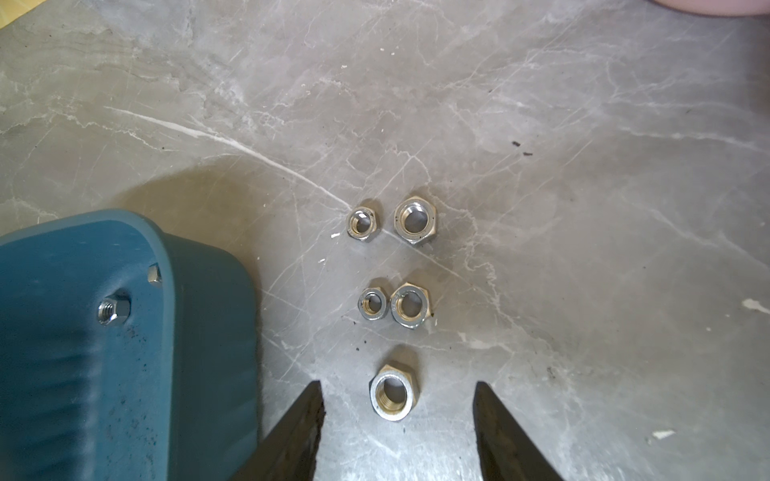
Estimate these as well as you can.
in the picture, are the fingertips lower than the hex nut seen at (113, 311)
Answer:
yes
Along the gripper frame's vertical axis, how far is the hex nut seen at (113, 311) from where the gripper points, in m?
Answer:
0.041 metres down
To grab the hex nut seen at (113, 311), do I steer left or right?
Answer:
left
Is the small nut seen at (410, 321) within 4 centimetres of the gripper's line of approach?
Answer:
yes
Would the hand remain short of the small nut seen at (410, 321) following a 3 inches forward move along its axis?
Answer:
no
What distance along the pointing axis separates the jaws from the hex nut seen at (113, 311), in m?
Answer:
0.089 metres
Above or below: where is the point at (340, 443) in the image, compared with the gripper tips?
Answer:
below
